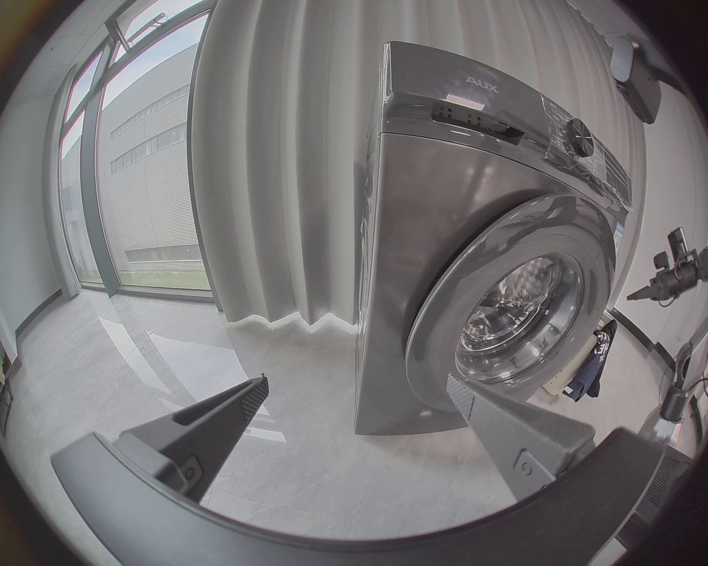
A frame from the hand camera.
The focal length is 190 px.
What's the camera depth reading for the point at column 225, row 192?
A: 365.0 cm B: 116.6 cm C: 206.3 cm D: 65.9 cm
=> D: 65.9 cm
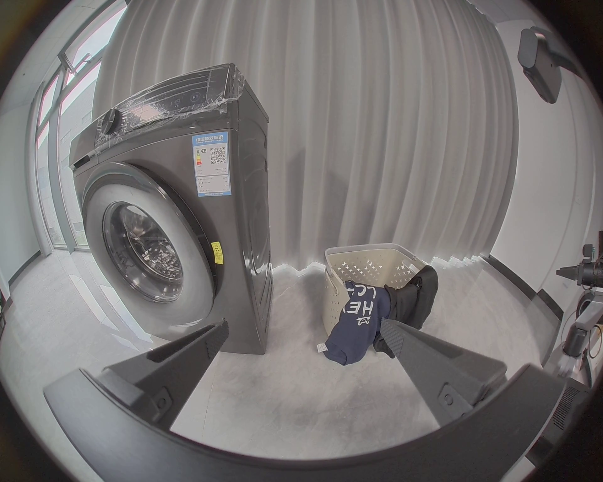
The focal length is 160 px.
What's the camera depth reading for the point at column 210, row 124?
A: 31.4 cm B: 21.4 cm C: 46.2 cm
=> B: 21.4 cm
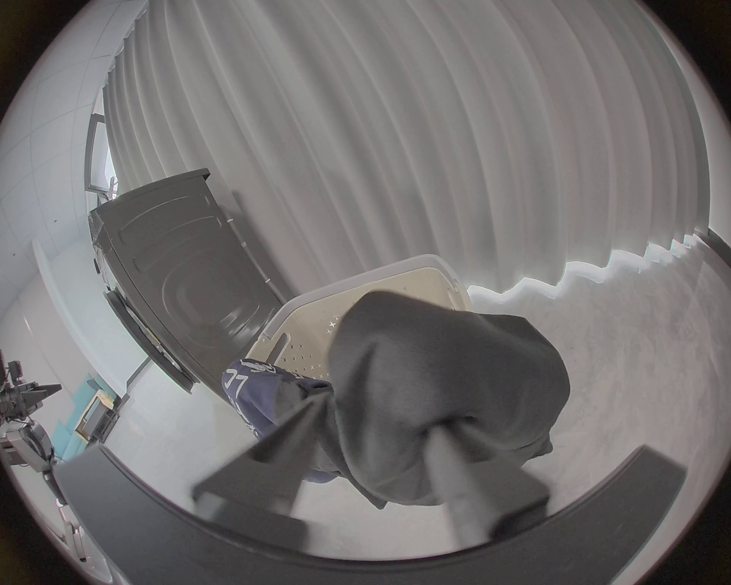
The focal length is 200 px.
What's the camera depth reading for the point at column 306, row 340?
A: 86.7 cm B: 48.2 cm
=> B: 48.2 cm
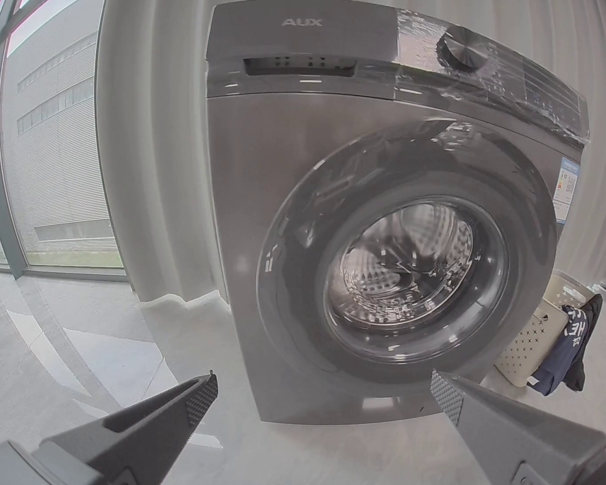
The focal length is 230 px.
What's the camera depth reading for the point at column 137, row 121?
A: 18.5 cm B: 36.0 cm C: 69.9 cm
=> C: 69.9 cm
